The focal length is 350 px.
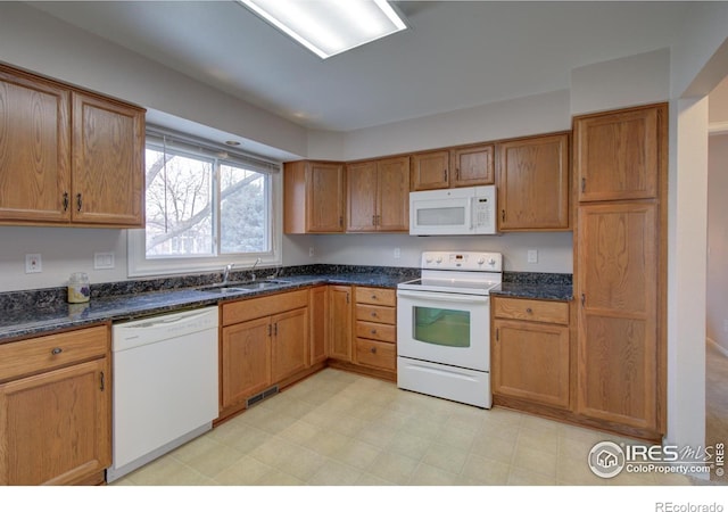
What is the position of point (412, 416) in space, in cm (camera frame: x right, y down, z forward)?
(35, 116, 250)

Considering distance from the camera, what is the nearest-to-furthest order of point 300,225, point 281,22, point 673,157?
point 281,22, point 673,157, point 300,225

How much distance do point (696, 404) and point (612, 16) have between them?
2.13 m

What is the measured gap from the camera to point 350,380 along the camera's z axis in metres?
3.14

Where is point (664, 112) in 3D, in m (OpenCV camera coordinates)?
(1.79, -0.86, 2.07)

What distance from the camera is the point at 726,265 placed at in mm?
3580

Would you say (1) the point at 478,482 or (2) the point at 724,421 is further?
(2) the point at 724,421

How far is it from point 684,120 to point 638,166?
30cm

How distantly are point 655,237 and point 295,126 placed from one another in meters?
2.93

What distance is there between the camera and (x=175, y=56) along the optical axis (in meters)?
2.11

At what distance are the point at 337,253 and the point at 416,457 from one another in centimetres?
245

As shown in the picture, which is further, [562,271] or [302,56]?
[562,271]

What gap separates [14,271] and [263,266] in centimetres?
180

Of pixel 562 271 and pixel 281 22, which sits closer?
pixel 281 22

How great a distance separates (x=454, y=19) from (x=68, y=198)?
2231 mm

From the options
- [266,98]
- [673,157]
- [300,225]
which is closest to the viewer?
[673,157]

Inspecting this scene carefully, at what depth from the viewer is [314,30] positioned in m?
1.76

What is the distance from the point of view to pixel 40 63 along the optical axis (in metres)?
1.72

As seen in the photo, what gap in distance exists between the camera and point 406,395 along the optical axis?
112 inches

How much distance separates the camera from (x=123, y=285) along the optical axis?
2.34 metres

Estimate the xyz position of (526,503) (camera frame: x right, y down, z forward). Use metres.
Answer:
(0.35, 0.53, 0.74)

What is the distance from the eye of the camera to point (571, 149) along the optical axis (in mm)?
2582

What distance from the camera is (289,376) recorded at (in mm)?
2959
